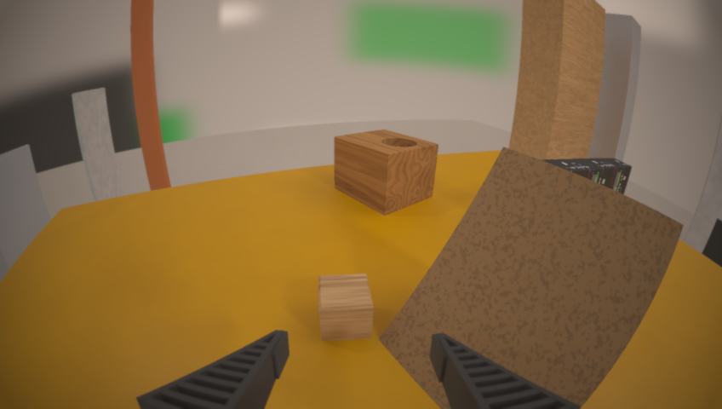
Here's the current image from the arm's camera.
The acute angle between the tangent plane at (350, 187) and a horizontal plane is 90 deg.
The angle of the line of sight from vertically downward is 64 deg.
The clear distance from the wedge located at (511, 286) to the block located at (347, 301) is 0.2 inches.
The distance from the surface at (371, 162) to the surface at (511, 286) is 8.6 inches.
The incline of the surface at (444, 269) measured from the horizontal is 53 deg.
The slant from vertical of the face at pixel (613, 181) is 0 deg.
